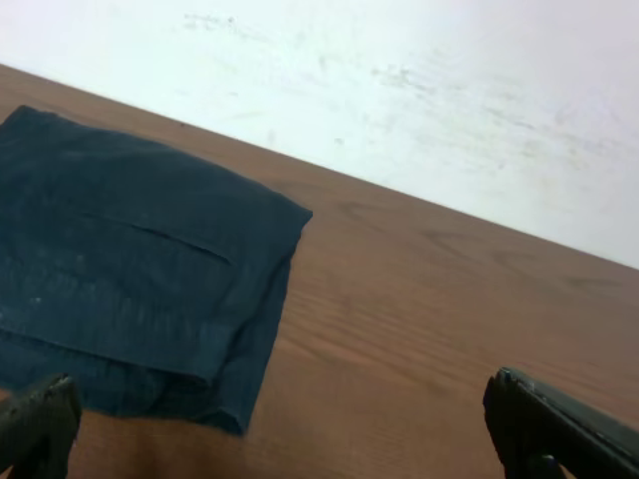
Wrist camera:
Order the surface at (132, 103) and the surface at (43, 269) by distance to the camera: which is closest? The surface at (43, 269).
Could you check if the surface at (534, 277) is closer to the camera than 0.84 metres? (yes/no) Yes.
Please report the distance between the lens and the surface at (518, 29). 0.505 metres.
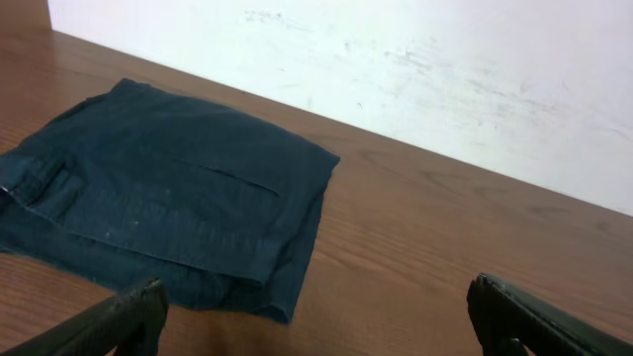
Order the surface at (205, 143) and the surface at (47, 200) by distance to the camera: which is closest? The surface at (47, 200).
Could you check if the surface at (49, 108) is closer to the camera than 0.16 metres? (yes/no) No.
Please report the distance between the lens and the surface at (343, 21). 0.503 metres.
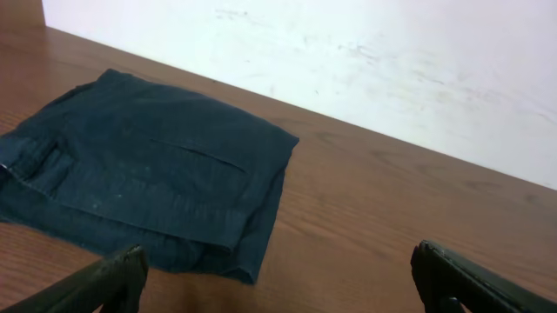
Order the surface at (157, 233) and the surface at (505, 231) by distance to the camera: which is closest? The surface at (157, 233).
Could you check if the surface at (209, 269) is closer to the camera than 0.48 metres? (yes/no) Yes.
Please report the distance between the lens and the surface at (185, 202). 0.260 metres.
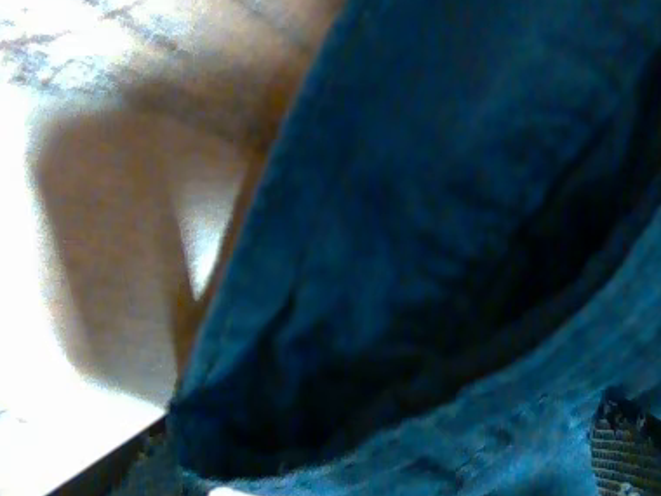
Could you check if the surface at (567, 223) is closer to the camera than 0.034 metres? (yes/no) No.
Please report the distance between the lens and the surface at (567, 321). 0.074 metres.
